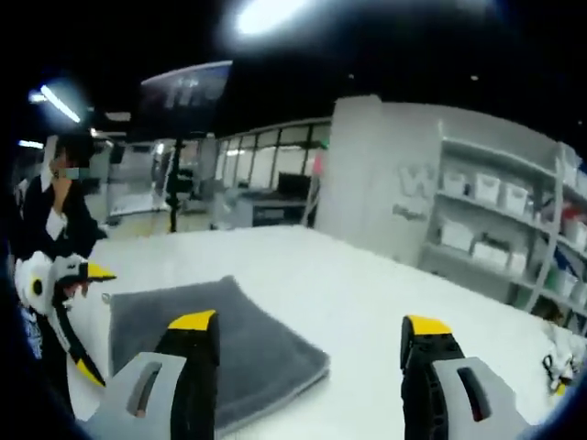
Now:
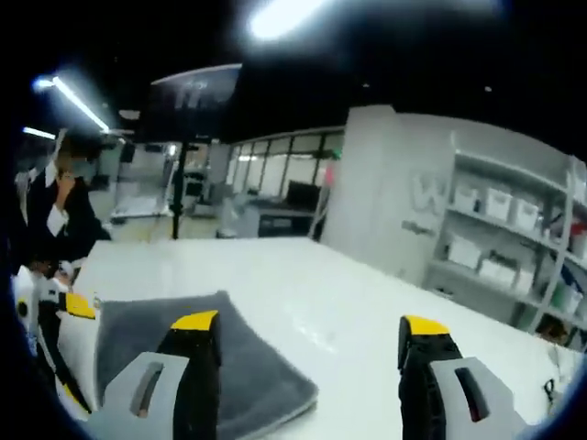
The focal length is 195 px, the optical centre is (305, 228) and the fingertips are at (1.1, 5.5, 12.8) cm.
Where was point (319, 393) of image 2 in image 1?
[331, 362]
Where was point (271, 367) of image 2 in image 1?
[284, 342]
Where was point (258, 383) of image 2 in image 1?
[273, 358]
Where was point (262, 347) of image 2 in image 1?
[275, 325]
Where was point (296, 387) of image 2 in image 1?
[309, 358]
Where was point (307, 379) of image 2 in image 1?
[319, 350]
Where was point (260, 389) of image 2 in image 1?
[277, 363]
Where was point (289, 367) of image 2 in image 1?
[302, 341]
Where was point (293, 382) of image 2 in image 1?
[306, 354]
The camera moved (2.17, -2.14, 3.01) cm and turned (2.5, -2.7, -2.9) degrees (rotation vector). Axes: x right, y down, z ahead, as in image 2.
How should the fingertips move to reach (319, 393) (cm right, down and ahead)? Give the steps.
In image 1: (331, 362)
Lens distortion: too large to triangulate
Depth ≈ 23.3 cm
Right of the camera ≈ 2.2 cm
Down from the camera ≈ 26.9 cm
From the fingertips = (right, down, depth) - fingertips = (2.2, 26.9, 23.3) - (1.1, 5.5, 12.8) = (1.1, 21.4, 10.5) cm
Between the fingers? no
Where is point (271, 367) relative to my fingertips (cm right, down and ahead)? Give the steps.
In image 1: (284, 342)
Lens distortion: too large to triangulate
Depth ≈ 26.3 cm
Right of the camera ≈ -5.8 cm
Down from the camera ≈ 23.2 cm
From the fingertips = (right, down, depth) - fingertips = (-5.8, 23.2, 26.3) - (1.1, 5.5, 12.8) = (-6.9, 17.7, 13.5) cm
Between the fingers? no
